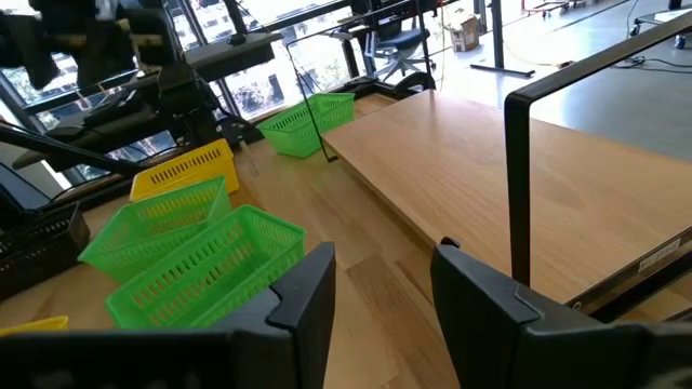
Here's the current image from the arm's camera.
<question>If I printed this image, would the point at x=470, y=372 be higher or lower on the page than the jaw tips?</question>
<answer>lower</answer>
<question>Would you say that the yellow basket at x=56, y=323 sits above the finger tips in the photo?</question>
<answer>no</answer>
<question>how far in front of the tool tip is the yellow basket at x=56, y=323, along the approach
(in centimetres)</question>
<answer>about 14.6 cm</answer>
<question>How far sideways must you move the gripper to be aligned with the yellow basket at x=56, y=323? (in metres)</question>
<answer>0.266 m to the left</answer>
